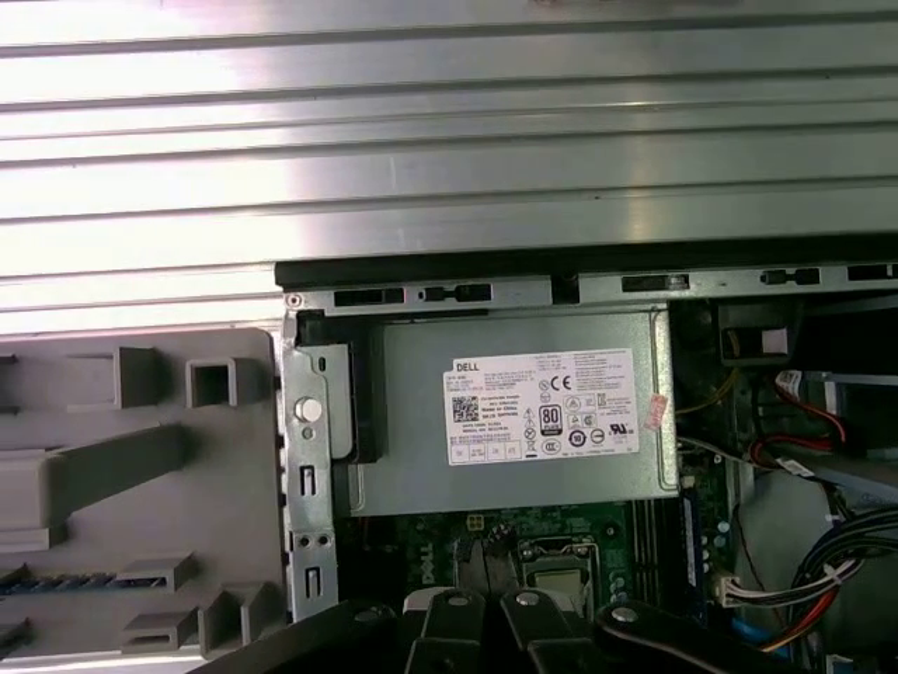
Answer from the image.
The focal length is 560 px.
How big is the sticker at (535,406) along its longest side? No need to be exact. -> Approximately 8 centimeters.
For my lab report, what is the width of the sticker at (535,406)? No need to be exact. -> Approximately 4 centimeters.
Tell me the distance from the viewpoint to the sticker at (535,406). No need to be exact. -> Approximately 22 centimeters.
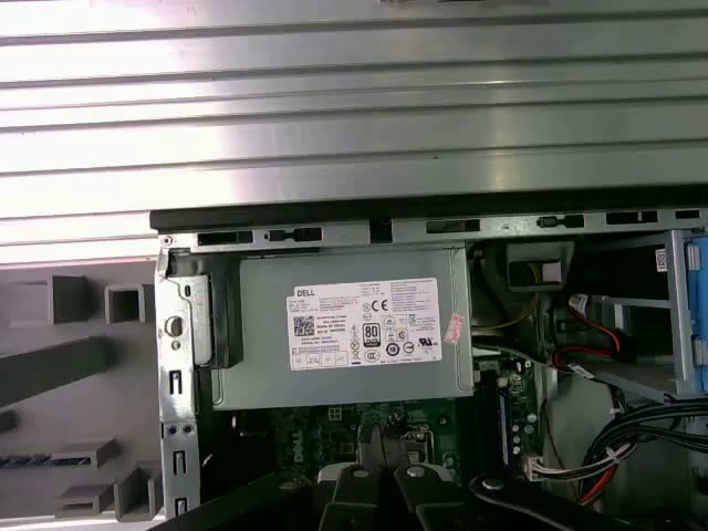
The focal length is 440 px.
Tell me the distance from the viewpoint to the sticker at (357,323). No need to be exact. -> Approximately 22 centimeters.
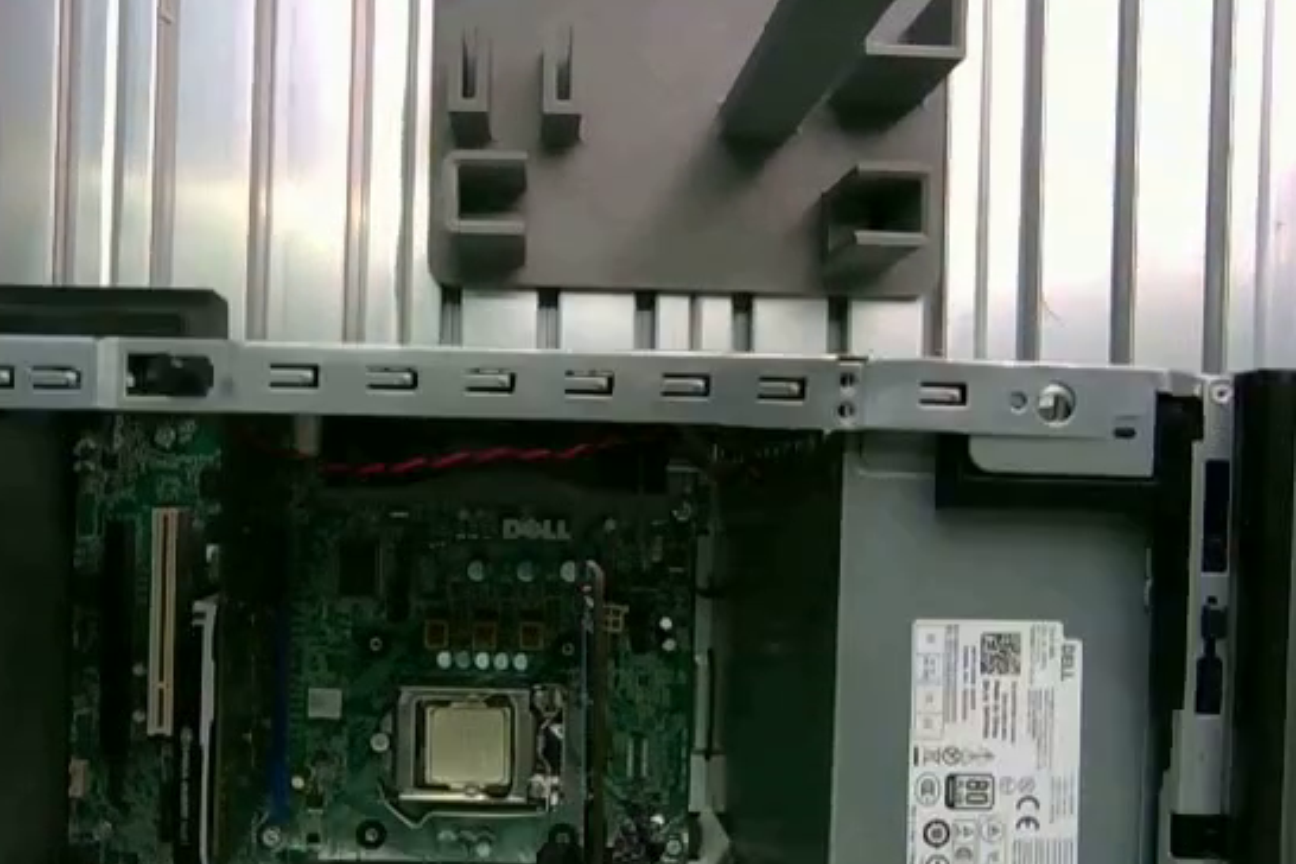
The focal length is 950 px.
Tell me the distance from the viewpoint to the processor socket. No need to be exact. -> Approximately 36 centimeters.
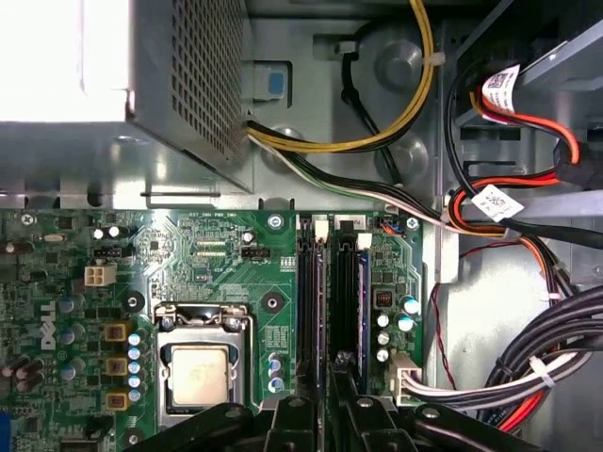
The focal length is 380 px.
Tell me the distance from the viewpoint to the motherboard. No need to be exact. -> Approximately 20 centimeters.
